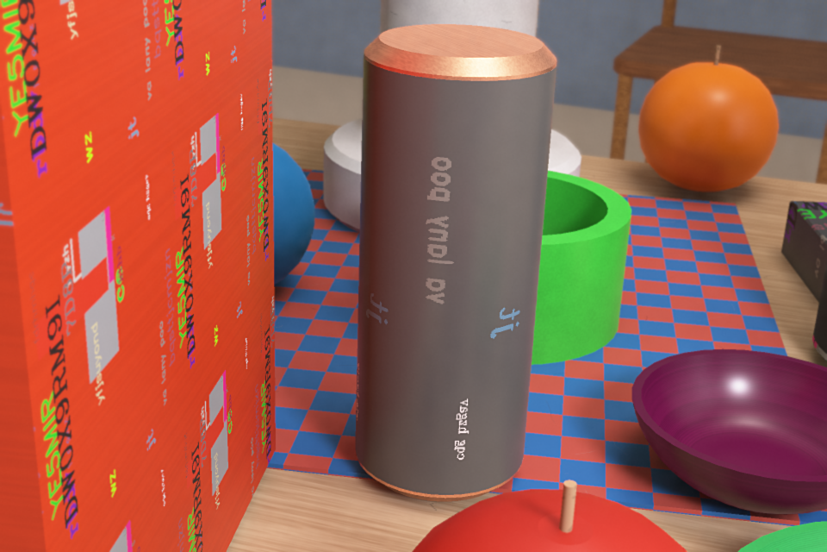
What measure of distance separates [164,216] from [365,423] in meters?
0.125

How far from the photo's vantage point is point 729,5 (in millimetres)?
3415

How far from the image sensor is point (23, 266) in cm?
18.4

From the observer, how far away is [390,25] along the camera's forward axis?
1.783 ft

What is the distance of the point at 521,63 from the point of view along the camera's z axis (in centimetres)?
30.5

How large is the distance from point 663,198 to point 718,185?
2.9 cm

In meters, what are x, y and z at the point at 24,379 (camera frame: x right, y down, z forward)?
(-0.063, 0.017, 0.190)

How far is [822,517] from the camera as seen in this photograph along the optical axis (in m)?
0.352

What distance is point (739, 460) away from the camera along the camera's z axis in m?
0.373

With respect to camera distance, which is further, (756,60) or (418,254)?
(756,60)

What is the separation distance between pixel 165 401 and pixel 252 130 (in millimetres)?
86

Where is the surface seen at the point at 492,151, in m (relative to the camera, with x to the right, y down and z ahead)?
(0.021, -0.033, 0.307)

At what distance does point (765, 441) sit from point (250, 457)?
168 mm

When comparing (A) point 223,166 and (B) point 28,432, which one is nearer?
(B) point 28,432

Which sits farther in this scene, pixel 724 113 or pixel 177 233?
pixel 724 113

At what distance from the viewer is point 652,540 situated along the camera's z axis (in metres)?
0.230

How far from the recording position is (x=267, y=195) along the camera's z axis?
33.5 cm
